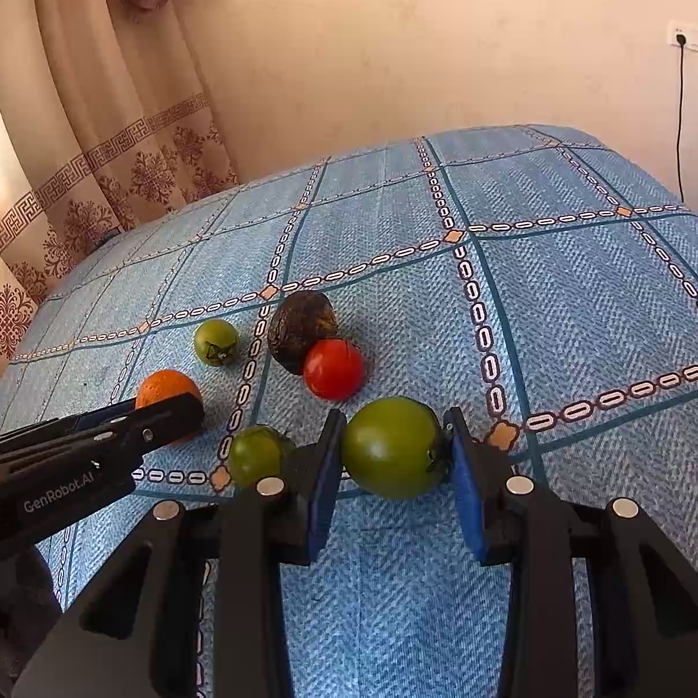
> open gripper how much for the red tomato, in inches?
1.1
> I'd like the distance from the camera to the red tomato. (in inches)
5.9
